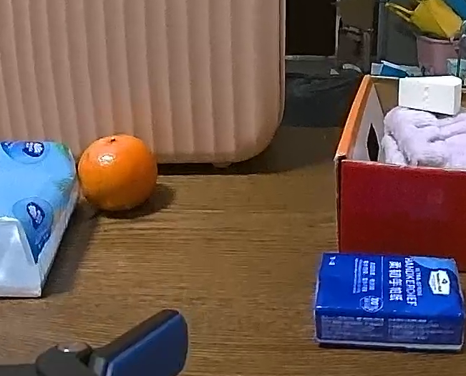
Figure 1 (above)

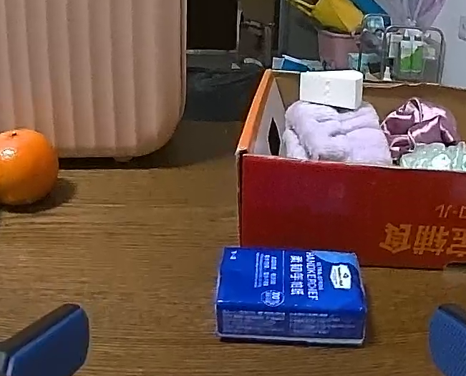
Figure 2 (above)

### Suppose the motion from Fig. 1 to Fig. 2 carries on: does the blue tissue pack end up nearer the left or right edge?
Left

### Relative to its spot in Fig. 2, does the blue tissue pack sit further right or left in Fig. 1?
Right

